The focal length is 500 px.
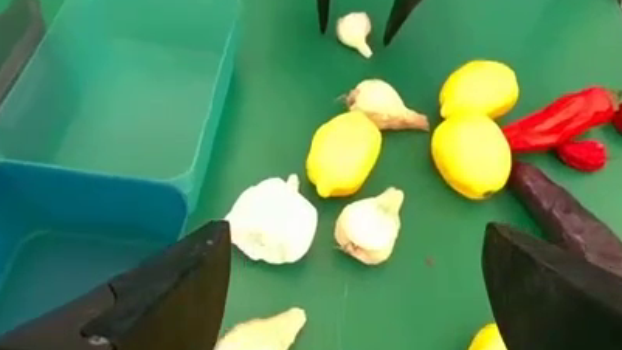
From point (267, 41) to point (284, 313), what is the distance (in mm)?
250

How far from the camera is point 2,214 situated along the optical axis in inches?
12.05

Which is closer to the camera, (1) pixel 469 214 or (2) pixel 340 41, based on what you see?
(1) pixel 469 214

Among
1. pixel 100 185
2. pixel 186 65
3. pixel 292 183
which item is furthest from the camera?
pixel 186 65

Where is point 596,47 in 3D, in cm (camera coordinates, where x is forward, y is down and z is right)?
(49.3, -12.8, 28.6)

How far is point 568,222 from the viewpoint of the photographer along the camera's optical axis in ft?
1.132

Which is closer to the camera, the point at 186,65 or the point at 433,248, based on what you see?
the point at 433,248

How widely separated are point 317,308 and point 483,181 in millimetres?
146

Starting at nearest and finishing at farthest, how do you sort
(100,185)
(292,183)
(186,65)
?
1. (100,185)
2. (292,183)
3. (186,65)

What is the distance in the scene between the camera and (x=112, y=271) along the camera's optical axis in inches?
12.72

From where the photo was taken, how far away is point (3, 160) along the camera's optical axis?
287mm

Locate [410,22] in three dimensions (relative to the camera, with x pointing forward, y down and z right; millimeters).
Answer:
(484, -149, 97)

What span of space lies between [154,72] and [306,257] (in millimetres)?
204

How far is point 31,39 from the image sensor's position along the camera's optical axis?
1.083 feet

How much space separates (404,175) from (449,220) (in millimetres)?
47

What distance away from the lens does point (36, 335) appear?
0.060m

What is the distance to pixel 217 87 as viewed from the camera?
34.5 cm

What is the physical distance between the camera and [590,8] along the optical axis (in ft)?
1.730

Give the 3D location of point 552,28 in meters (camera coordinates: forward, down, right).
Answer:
(0.501, -0.149, 0.246)

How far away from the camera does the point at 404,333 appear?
32.1 cm

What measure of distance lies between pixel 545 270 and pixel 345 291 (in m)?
0.257

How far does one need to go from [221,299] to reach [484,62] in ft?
1.174

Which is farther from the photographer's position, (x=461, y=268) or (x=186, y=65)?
(x=186, y=65)
